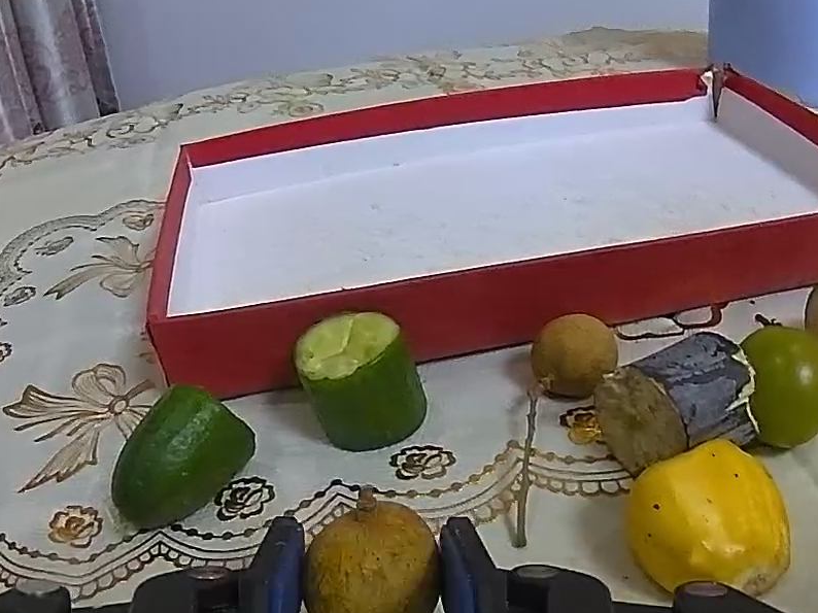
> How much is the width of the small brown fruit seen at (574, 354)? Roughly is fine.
28mm
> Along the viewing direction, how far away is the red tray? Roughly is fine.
255mm
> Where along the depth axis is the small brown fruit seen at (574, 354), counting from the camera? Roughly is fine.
232mm
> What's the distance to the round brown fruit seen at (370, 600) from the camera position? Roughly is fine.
130mm
